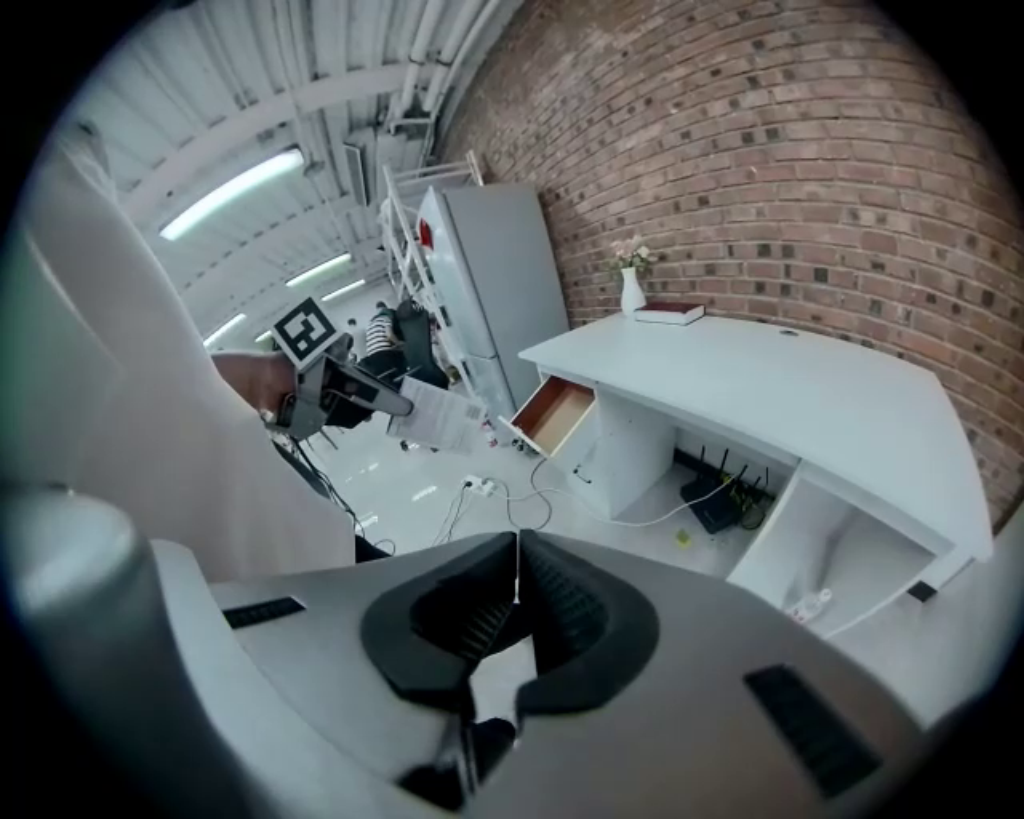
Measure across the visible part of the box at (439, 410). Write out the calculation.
True size ≈ 8.5 cm
Opposite edges: (427, 445), (446, 391)
Size in pixels = √((446 - 427)² + (445 - 391)²) = 57 px
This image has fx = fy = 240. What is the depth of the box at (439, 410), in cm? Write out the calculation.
Depth = focal length × true size / size in pixels = 240 × 8.5 / 57 = 35.8 cm
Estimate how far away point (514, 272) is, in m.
1.202
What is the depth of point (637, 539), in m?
0.919
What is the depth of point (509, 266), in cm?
117.8
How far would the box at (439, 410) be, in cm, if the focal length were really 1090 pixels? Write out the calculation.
Depth = focal length × true size / size in pixels = 1090 × 8.5 / 57 = 162.5 cm
